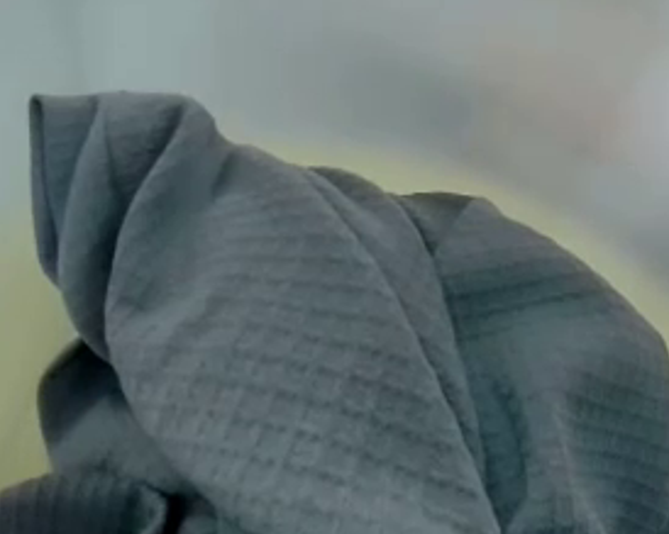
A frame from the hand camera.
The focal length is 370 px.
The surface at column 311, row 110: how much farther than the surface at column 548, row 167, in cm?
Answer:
About 5.6 centimeters
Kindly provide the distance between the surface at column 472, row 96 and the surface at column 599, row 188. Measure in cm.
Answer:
About 15.5 centimeters
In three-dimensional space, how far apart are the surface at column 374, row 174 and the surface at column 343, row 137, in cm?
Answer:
About 5.3 centimeters
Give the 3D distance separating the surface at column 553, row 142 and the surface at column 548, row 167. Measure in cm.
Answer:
About 2.9 centimeters
